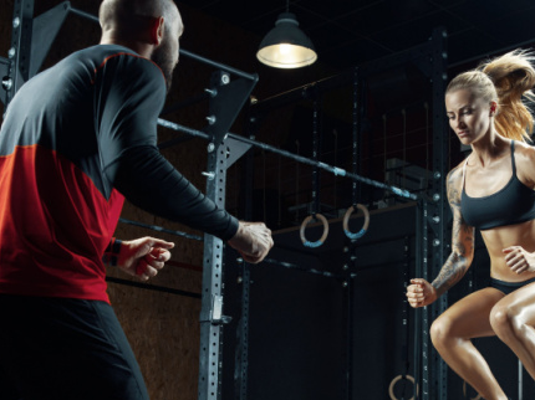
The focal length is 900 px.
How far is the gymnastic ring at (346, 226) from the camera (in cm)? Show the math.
Opposite edges: (356, 203), (356, 241)
Physical span ~ 21.4 cm
Span in the image = 241 - 203 = 38 px
Distance = focal length * physical span / span in the image = 900 * 21.4 / 38 = 506.8 cm
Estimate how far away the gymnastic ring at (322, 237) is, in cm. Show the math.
Opposite edges: (314, 213), (314, 248)
Physical span ~ 20.2 cm
Span in the image = 248 - 213 = 35 px
Distance = focal length * physical span / span in the image = 900 * 20.2 / 35 = 519.4 cm
